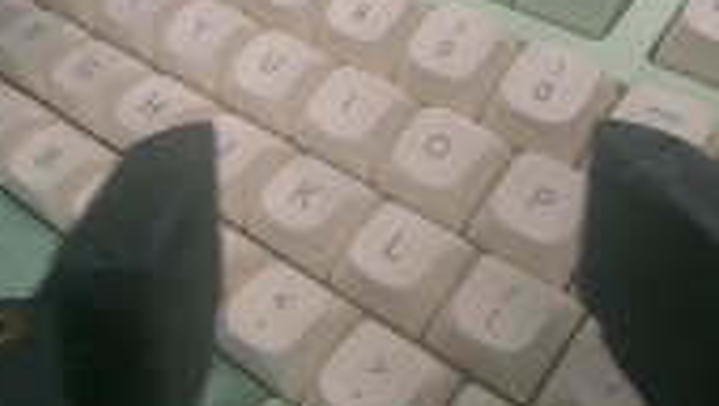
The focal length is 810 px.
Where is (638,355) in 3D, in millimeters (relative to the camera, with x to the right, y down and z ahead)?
(29, 16, 84)

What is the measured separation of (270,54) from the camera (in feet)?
0.502

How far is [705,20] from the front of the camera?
0.134 metres

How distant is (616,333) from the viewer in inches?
3.47

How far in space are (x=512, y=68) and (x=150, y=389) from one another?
88mm

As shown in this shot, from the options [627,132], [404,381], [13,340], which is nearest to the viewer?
[13,340]

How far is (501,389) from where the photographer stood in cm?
11.6

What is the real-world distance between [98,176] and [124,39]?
0.036m

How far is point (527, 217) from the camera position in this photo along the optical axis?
126 millimetres

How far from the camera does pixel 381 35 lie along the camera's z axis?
148mm

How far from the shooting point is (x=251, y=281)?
12.8 cm

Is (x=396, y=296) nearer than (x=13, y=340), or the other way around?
(x=13, y=340)

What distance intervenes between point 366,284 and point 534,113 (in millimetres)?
40

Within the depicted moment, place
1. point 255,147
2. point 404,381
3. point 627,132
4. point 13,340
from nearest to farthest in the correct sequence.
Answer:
1. point 13,340
2. point 627,132
3. point 404,381
4. point 255,147

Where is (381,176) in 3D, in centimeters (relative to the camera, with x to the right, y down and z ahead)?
(0.4, -0.4, 13.8)

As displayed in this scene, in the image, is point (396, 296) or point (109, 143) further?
point (109, 143)

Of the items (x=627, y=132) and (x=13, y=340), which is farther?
(x=627, y=132)

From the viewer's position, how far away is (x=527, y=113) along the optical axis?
134 millimetres

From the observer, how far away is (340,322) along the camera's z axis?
0.124m

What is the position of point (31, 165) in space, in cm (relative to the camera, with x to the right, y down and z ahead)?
(-6.1, -0.7, 14.8)

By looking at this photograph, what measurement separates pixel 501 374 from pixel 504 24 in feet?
0.223

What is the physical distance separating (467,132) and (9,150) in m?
0.086

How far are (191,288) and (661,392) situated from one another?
0.048 metres
